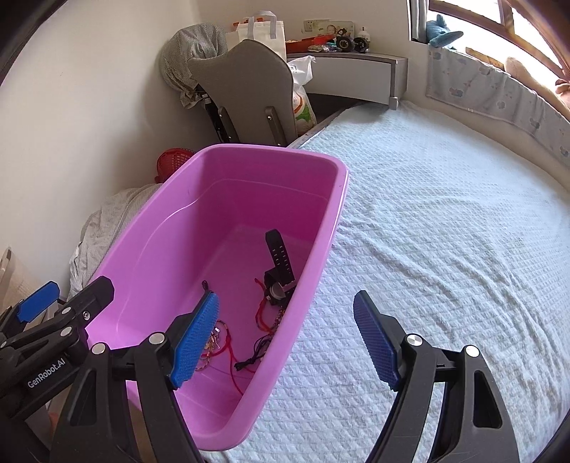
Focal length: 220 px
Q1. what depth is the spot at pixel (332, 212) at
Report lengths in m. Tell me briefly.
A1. 0.219 m.

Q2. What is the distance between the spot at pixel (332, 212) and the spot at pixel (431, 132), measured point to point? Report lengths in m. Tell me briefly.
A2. Close to 0.810 m.

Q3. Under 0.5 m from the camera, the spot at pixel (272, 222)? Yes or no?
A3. Yes.

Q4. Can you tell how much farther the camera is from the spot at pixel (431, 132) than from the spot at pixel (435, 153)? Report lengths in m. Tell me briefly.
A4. Estimated 0.091 m.

